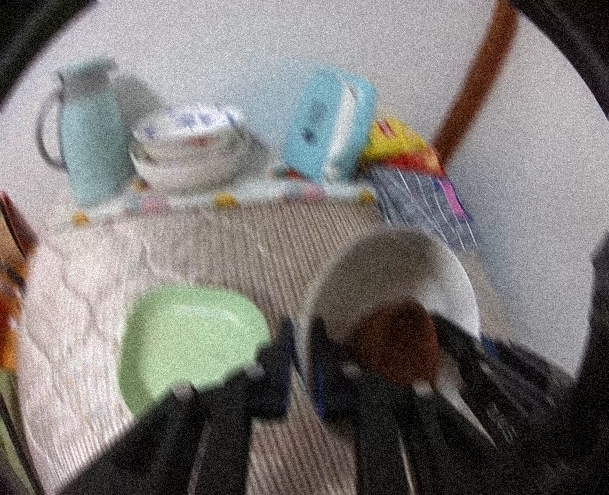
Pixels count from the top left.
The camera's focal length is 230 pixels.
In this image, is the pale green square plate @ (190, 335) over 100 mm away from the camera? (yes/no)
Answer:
Yes
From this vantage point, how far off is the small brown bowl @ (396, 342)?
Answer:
Around 115 mm
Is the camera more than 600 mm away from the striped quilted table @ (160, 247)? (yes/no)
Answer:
No
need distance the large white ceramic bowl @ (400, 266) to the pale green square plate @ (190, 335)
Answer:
Around 199 mm
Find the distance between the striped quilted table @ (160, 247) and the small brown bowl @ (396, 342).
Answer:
Around 290 mm
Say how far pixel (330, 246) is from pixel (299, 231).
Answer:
Around 49 mm
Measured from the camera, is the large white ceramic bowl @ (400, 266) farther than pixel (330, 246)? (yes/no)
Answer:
No
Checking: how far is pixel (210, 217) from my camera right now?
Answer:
Around 316 mm
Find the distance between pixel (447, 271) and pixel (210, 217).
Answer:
Around 301 mm
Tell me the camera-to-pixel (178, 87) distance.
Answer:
Around 290 mm
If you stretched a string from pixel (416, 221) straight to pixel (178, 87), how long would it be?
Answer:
Around 487 mm
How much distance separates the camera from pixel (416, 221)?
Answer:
Around 347 mm
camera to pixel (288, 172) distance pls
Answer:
Around 419 mm
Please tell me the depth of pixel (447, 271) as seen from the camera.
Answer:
Around 129 mm
